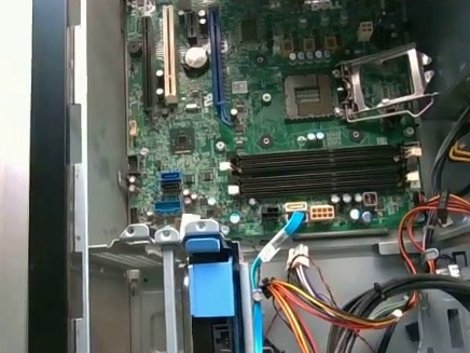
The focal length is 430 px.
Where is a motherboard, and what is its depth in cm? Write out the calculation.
Position in the image: (274, 93)
Edge pixels: (127, 105), (416, 105)
Apparent size = 416 - 127 = 289 px
True size ~ 24.2 cm
Depth = focal length * true size / apparent size = 430 * 24.2 / 289 = 36.0 cm
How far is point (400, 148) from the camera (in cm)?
34.0
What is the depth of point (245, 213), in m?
0.355
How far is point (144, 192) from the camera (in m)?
0.365
